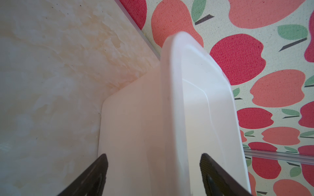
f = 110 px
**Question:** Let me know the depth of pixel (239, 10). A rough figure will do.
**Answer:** The distance from the camera to pixel (239, 10) is 254 millimeters.

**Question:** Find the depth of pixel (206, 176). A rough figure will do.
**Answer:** The depth of pixel (206, 176) is 85 millimeters.

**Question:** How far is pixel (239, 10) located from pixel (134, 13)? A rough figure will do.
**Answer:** From pixel (239, 10) to pixel (134, 13) it is 271 millimeters.

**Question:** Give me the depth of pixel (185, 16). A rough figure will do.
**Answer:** The image puts pixel (185, 16) at a depth of 292 millimeters.

